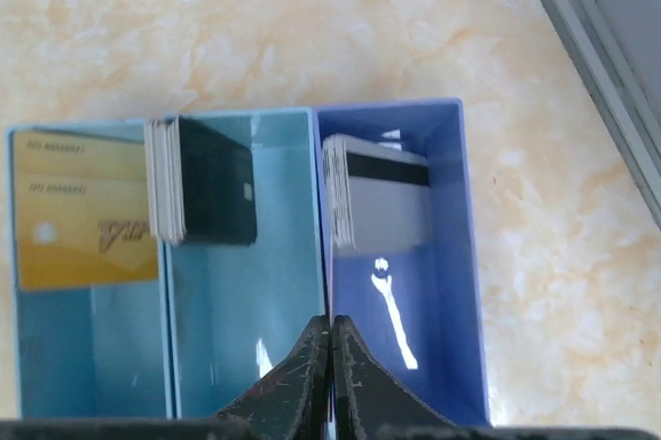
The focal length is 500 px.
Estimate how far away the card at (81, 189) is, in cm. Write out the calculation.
Physical size ≈ 7.5 cm
Edges: (78, 135), (88, 286)
Size in pixels = √((88 − 78)² + (286 − 135)²) = 151 px
Depth = focal length × physical size ÷ size in pixels = 500 × 7.5 ÷ 151 = 24.8 cm
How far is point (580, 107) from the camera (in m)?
0.323
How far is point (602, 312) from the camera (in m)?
0.321
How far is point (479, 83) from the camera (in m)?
0.320
